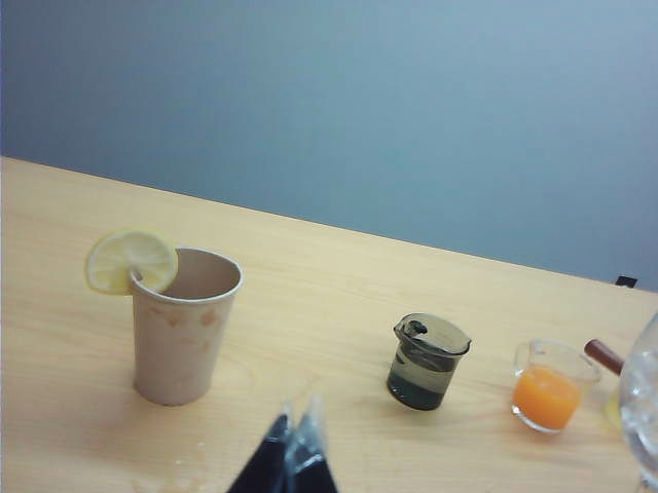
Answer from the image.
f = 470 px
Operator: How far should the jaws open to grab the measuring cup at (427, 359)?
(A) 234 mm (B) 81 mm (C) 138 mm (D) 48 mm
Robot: D
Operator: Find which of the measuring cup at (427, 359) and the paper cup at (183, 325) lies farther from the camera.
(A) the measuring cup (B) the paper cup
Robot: A
